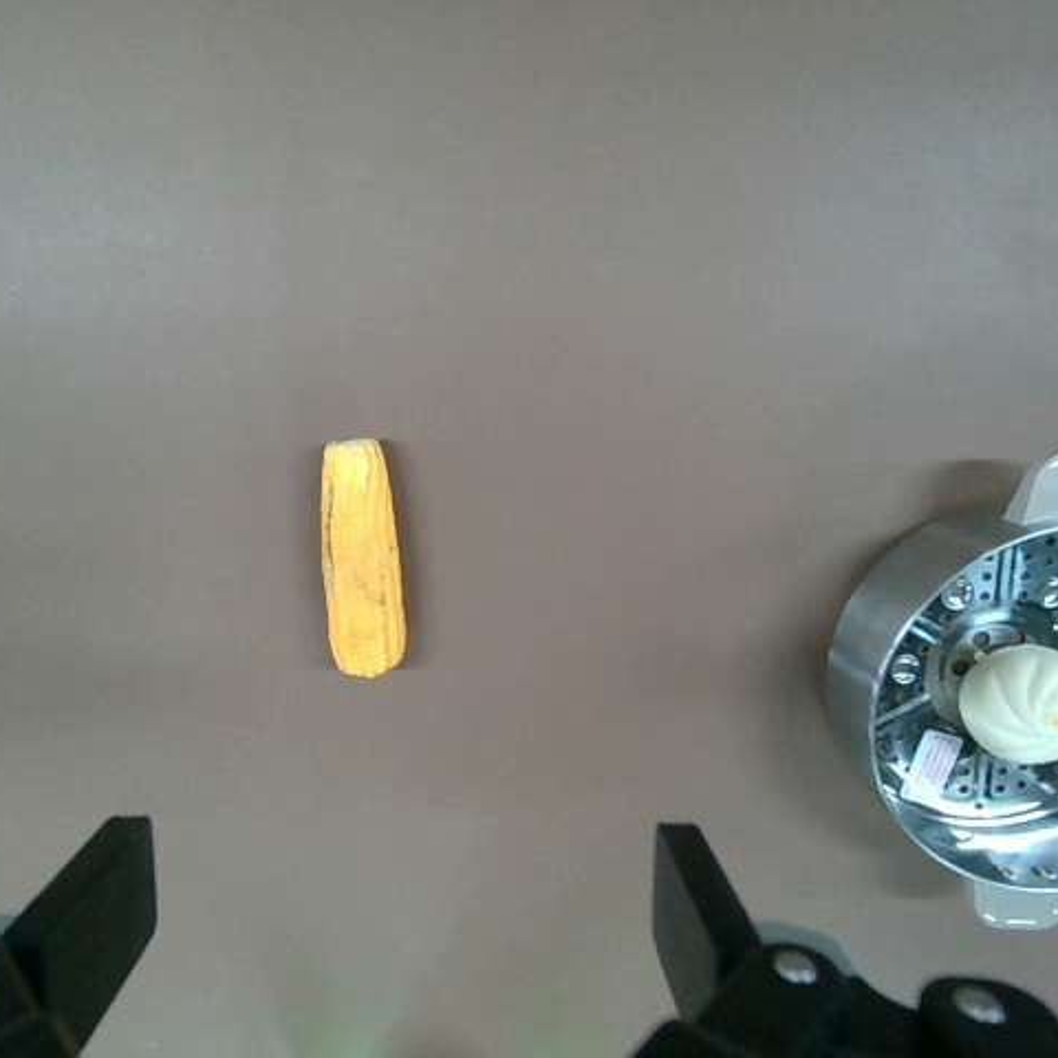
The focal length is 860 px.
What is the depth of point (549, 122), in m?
0.522
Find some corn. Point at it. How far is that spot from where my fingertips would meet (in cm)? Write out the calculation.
Where the fingertips would meet: pixel (412, 843), depth ≈ 16.4 cm
Corn: pixel (364, 556), depth ≈ 53.8 cm
Ahead = object depth − fingertip depth = 53.8 − 16.4 = 37.4 cm
Right of the fingertips ≈ -5.4 cm
Down from the fingertips ≈ -4.5 cm
Total distance = √(ahead² + right² + down²) = √(37.4² + (-5.4)² + (-4.5)²) = 38.1 cm
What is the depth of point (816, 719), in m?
0.595
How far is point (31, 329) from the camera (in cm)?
56.5
